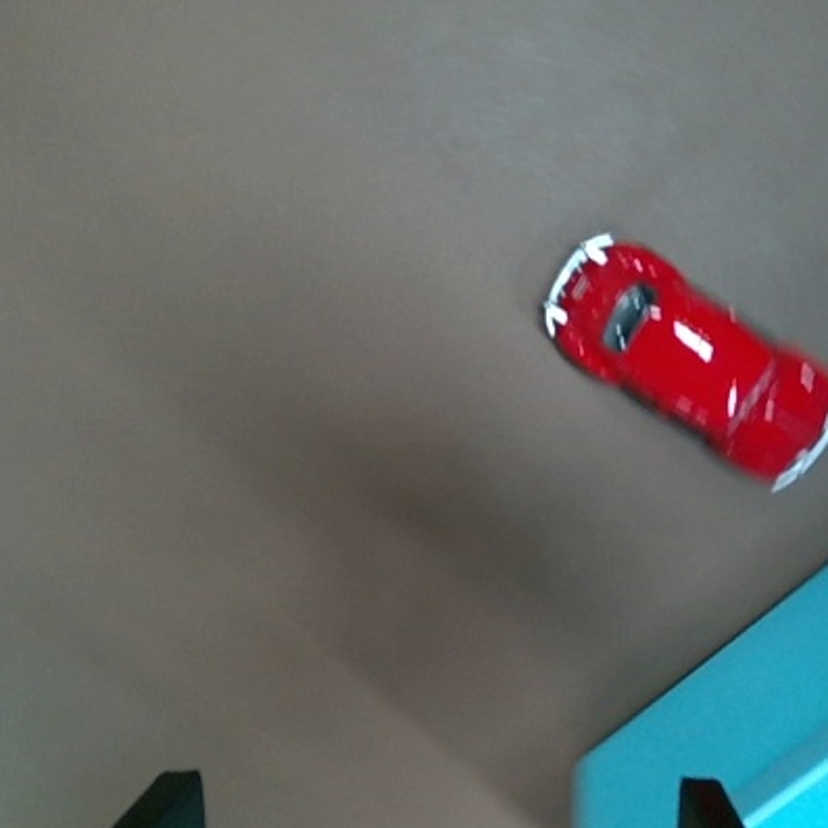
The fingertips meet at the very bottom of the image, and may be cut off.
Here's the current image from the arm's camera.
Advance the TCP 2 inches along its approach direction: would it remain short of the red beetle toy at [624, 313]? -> yes
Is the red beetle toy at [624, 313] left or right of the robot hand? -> right
